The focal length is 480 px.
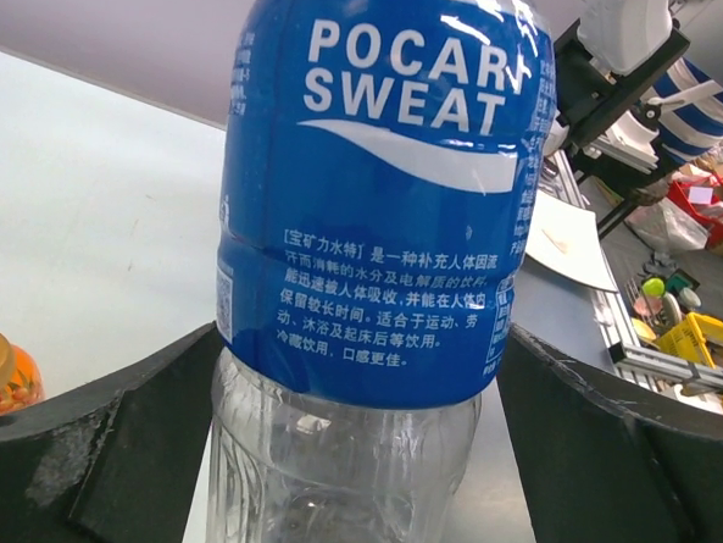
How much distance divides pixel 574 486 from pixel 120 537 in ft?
0.285

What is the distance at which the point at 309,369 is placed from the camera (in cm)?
8.2

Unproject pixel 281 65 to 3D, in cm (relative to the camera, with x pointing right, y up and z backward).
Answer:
(-1.3, 3.3, -7.5)

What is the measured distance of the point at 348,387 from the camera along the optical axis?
0.265 ft

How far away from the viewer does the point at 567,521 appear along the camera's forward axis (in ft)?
0.313

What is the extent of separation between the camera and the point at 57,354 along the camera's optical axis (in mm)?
420

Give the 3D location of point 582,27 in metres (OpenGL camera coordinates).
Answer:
(0.186, 0.206, -0.400)

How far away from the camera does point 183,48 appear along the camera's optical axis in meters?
0.656

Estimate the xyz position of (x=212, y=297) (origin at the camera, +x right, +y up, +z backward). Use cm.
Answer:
(-16.2, -2.8, -52.0)

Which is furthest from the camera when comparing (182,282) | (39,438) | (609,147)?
(609,147)

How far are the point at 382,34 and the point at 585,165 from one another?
61.78 inches

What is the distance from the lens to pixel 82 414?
3.17 inches

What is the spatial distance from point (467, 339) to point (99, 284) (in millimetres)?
481

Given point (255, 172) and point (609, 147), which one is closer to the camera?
point (255, 172)

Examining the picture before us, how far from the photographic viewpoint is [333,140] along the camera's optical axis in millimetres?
73

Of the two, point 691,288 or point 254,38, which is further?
point 691,288

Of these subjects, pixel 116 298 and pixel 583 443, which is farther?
pixel 116 298

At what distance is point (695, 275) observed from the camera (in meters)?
2.777

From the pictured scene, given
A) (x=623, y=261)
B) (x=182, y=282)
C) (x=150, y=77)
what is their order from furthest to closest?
(x=623, y=261)
(x=150, y=77)
(x=182, y=282)

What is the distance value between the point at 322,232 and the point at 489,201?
0.090ft

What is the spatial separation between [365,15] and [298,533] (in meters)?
0.094

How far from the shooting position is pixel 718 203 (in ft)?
9.286

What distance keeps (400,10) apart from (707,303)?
321.6 cm
